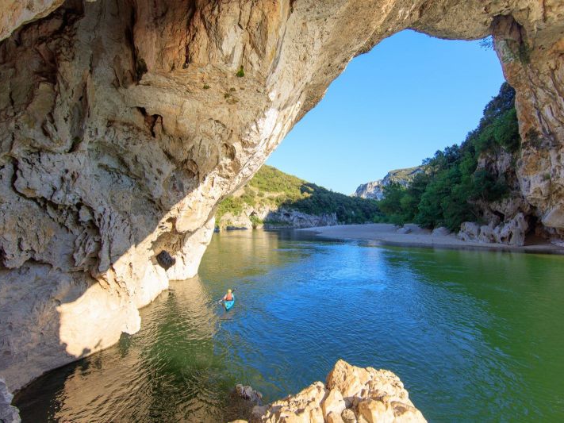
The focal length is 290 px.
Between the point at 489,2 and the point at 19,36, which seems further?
the point at 489,2

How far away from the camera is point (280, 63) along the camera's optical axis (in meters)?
7.00

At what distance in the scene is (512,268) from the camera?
55.3 ft

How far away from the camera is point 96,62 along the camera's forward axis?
21.2 feet

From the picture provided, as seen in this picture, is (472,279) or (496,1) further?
(472,279)

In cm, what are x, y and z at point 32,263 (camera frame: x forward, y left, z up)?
(605, 519, -109)

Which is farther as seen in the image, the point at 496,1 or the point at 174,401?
the point at 496,1

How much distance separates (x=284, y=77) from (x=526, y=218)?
3117 cm

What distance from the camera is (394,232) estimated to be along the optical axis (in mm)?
42967

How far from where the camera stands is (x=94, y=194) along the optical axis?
22.6 ft

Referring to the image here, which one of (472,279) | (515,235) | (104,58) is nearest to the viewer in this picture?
(104,58)

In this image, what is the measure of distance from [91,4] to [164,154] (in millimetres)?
3583

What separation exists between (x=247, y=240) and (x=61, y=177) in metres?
33.3

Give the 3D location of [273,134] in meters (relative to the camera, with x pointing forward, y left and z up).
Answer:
(9.37, 0.28, 2.49)

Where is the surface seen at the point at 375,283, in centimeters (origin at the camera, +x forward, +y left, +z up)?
(1481, -481, -371)

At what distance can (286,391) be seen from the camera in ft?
19.0

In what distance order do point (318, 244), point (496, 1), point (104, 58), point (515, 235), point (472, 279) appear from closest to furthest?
1. point (104, 58)
2. point (496, 1)
3. point (472, 279)
4. point (515, 235)
5. point (318, 244)

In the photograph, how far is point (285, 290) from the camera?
543 inches

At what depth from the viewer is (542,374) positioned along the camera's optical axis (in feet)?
20.4

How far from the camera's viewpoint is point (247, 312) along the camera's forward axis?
34.8 ft

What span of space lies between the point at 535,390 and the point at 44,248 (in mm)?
10464

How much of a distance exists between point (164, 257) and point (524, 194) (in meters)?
28.2

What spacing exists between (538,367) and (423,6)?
10.9 metres
